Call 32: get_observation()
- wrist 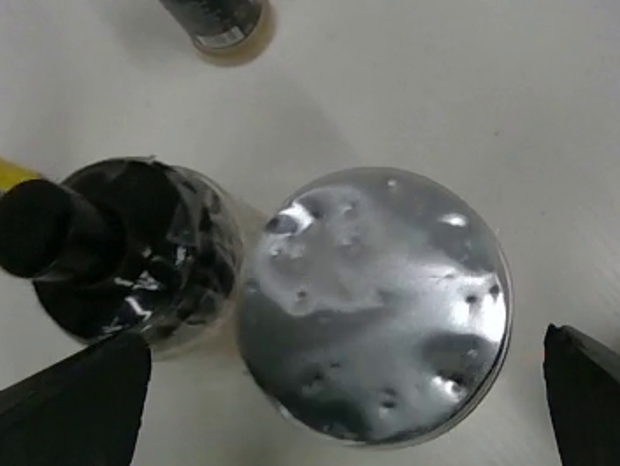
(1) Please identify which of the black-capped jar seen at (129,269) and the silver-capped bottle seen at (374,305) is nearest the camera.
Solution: the silver-capped bottle
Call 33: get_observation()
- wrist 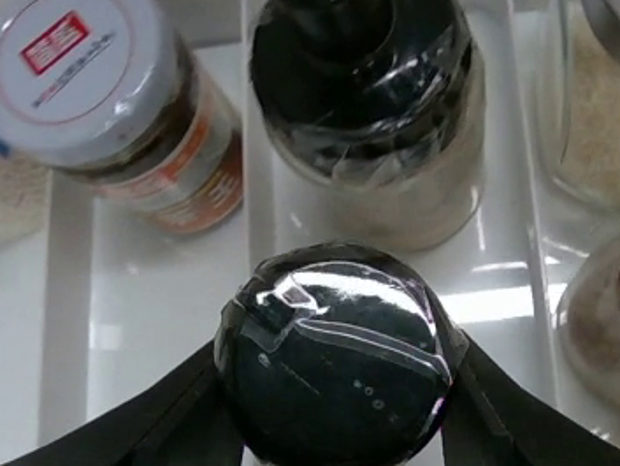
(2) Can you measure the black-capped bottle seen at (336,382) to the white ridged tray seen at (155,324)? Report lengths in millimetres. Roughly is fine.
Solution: 178 millimetres
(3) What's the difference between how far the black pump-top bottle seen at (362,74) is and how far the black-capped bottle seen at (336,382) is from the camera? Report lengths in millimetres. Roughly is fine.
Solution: 45 millimetres
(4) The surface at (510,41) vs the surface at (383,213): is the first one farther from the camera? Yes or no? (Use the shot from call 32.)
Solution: yes
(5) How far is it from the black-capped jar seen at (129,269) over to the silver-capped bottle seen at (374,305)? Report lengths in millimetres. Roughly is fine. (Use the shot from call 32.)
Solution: 80 millimetres
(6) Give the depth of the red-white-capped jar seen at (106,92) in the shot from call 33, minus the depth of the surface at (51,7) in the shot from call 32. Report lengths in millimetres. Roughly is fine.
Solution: -154 millimetres
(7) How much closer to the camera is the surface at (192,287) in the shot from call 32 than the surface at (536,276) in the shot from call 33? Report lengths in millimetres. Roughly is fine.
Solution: 46 millimetres
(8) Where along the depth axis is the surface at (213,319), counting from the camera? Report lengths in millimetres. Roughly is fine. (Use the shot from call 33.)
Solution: 280 millimetres
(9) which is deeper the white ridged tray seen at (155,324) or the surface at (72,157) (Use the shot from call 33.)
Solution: the white ridged tray seen at (155,324)
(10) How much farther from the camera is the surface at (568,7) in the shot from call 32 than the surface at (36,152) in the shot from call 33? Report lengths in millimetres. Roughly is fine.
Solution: 82 millimetres
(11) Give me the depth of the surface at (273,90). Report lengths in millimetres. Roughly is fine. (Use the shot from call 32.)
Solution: 318 millimetres
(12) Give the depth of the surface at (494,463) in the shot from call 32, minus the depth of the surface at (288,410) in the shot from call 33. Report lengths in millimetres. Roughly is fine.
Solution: 142 millimetres
